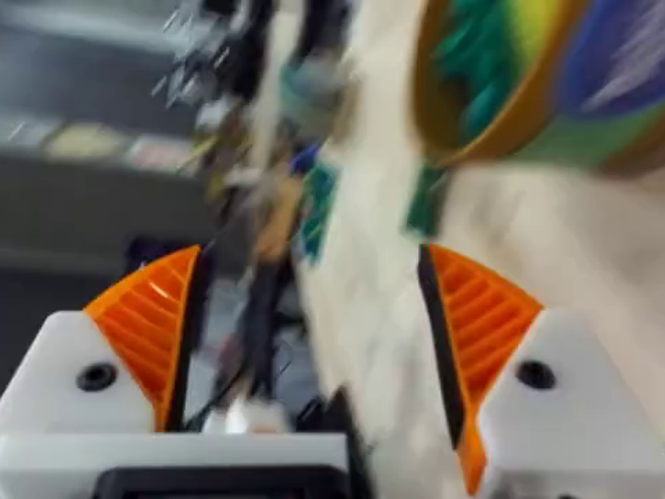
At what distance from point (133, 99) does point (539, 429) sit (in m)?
5.219

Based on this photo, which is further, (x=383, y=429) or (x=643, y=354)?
(x=383, y=429)

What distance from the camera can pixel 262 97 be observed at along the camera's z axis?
9.425ft

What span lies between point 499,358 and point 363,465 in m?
0.434

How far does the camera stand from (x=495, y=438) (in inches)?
5.26

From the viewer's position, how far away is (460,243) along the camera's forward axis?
0.427 metres

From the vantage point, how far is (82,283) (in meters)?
3.902

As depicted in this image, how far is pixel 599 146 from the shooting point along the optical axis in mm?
243

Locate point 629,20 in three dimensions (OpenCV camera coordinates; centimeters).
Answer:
(11.3, -8.8, 20.0)

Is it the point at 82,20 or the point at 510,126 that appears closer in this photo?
the point at 510,126

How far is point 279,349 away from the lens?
106.2cm

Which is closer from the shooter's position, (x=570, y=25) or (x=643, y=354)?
(x=570, y=25)

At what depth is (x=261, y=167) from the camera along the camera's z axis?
101.60 inches

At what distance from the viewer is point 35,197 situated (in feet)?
12.596

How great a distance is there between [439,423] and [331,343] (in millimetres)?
306

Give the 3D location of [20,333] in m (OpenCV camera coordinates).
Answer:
(-2.139, 0.575, 3.352)

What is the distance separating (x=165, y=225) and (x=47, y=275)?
3.271 feet
